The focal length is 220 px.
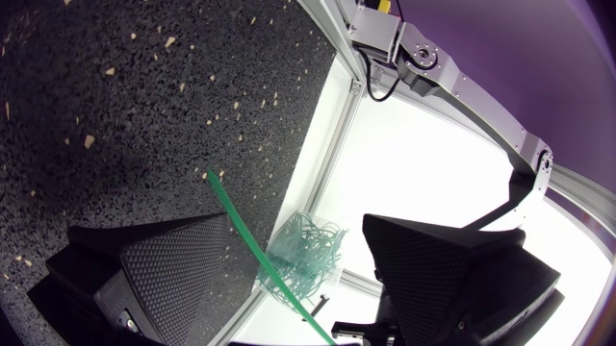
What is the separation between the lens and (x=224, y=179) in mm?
180

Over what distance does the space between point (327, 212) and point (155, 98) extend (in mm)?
766

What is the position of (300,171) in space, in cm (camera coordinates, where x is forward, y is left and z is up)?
(48.5, -0.4, -2.1)

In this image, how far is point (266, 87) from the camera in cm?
17.9

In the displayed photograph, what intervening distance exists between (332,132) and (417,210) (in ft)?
1.34

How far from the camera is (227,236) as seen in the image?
0.23 metres

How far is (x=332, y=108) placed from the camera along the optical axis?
52.4 cm

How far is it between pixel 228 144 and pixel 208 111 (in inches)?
1.65

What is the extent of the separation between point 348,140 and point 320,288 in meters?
0.48

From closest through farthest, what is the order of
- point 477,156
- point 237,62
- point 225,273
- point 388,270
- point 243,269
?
point 388,270
point 237,62
point 225,273
point 243,269
point 477,156

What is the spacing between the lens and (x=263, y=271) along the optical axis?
0.46m

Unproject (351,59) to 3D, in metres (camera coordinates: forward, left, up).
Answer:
(0.336, -0.090, 0.176)

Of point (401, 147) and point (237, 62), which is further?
point (401, 147)

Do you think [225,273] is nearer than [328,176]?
Yes

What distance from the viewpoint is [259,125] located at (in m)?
0.20

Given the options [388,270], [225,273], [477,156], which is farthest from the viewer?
[477,156]

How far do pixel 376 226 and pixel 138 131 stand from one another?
4.80 inches

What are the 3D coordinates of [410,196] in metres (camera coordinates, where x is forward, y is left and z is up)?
(0.678, -0.383, -0.118)

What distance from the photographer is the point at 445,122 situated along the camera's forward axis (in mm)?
586

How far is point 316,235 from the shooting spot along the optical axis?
0.54 meters

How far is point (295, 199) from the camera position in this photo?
21.94 inches

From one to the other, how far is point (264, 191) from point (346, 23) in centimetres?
24.3

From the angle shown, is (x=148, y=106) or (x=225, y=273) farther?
(x=225, y=273)
